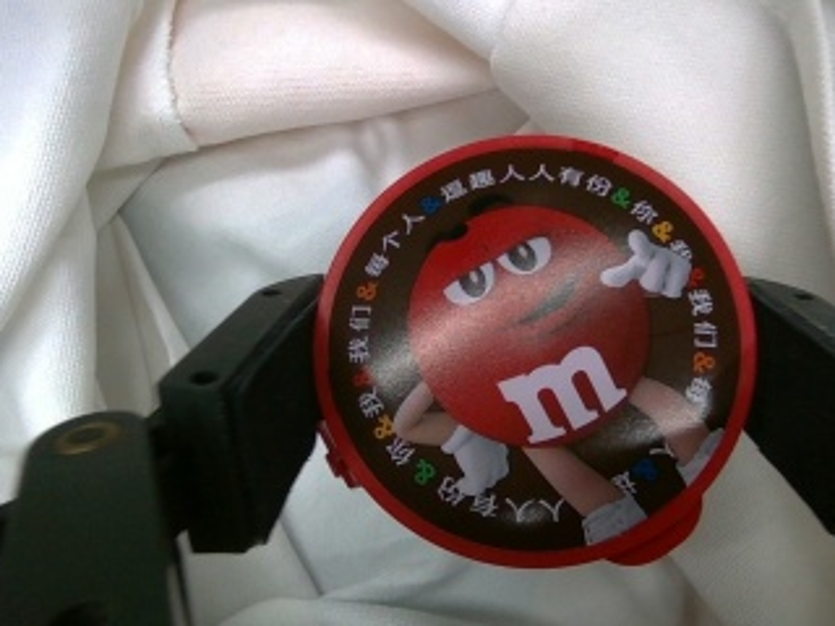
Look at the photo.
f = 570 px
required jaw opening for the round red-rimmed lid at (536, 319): 6.4 centimetres.
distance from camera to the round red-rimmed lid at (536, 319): 8.4 centimetres.
